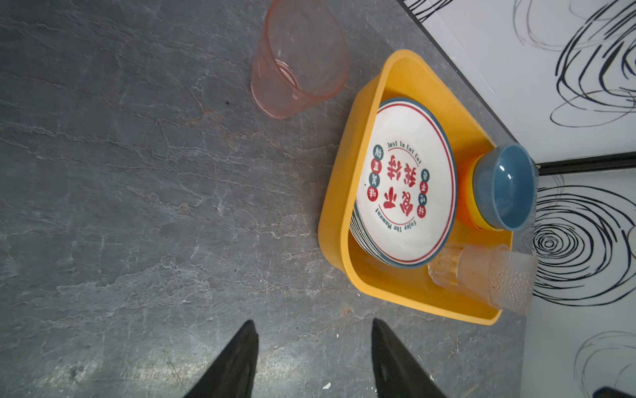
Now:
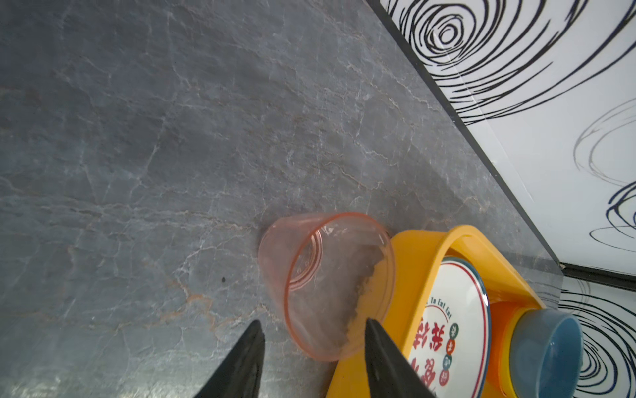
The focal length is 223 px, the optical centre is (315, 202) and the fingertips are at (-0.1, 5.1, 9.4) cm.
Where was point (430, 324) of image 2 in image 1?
[402, 163]
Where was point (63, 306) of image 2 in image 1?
[118, 97]
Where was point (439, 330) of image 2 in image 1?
[411, 170]
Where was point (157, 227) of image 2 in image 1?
[173, 52]
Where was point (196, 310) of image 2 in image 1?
[210, 122]
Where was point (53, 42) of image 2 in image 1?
out of view
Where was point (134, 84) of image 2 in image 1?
out of view
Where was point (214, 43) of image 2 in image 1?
out of view
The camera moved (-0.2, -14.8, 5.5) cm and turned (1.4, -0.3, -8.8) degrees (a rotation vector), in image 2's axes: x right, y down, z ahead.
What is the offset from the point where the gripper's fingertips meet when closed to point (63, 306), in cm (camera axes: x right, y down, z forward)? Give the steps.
Same point in image 1: (118, 97)
Lens distortion: small
With the camera's turn undone = (118, 97) rotated by (-1.4, 0.3, 8.8) degrees = (140, 76)
Shift in y = 76 - 306 = -230 px
Pixels from centre = 76 - 202 = -126 px
Depth = (focal length * move down - pixels from centre * move ahead) / shift = (223 * (-14.8) - (-126) * 5.5) / (-230) = (-3300.4 - (-693)) / (-230) = -2607.4 / (-230) = 11.3 cm
Right of the camera ~ -12.8 cm
Down from the camera ~ 5.0 cm
Offset = (right, down, depth) - fingertips = (-12.8, 5.0, 11.3) - (-0.1, 5.1, 9.4) = (-12.7, -0.1, 1.9) cm
Between the fingers? no
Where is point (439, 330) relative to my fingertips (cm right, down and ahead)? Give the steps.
Same point in image 1: (411, 170)
Lens distortion: small, but non-square pixels can throw off triangulation
Depth ~ 25.2 cm
Right of the camera ~ 14.1 cm
Down from the camera ~ 13.6 cm
Offset = (right, down, depth) - fingertips = (14.1, 13.6, 25.2) - (-0.1, 5.1, 9.4) = (14.2, 8.5, 15.8) cm
Between the fingers? no
